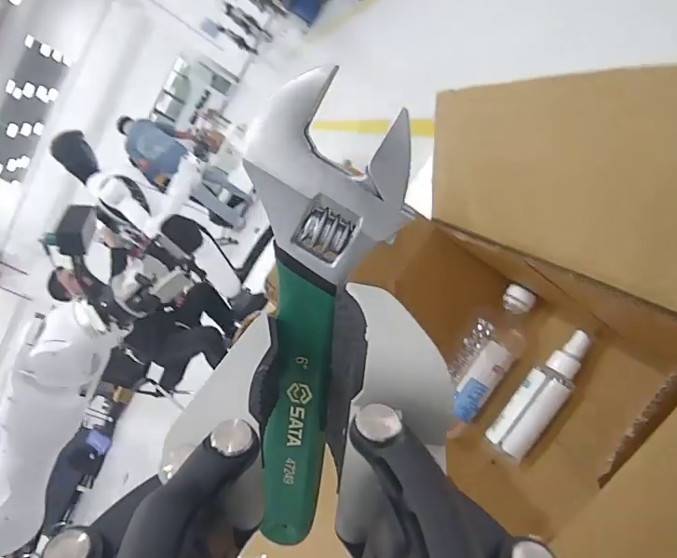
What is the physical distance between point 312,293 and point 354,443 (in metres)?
0.047

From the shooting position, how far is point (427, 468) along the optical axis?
0.250 ft

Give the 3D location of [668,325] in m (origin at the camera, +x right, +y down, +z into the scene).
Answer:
(0.171, 0.024, 0.232)

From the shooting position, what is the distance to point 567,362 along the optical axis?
0.419m

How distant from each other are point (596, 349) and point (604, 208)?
0.678 ft

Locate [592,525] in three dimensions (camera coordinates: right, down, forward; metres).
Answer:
(0.127, 0.122, 0.211)

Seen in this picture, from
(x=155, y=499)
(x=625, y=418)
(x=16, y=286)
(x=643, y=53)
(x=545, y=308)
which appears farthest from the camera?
(x=16, y=286)

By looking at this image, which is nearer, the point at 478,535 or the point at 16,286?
the point at 478,535

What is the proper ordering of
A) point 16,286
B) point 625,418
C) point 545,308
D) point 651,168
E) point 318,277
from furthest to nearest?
1. point 16,286
2. point 545,308
3. point 625,418
4. point 651,168
5. point 318,277

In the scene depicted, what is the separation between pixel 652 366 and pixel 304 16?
5.815 m

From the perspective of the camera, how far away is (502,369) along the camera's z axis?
47.1 centimetres

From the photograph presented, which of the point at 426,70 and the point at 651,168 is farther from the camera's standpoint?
the point at 426,70

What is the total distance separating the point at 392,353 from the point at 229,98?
22.120 feet

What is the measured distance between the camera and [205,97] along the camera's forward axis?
20.085 ft

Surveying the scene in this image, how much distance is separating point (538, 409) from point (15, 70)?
753.3 cm

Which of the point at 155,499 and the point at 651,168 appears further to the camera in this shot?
the point at 651,168

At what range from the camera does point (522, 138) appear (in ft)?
1.048

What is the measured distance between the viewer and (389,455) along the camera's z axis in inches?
3.08

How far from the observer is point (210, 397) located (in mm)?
96

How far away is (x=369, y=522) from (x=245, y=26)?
6666mm

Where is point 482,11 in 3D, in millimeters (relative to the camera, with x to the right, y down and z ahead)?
(719, -1347, 2353)

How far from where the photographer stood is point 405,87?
2688 mm

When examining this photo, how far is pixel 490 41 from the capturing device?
2.161 metres
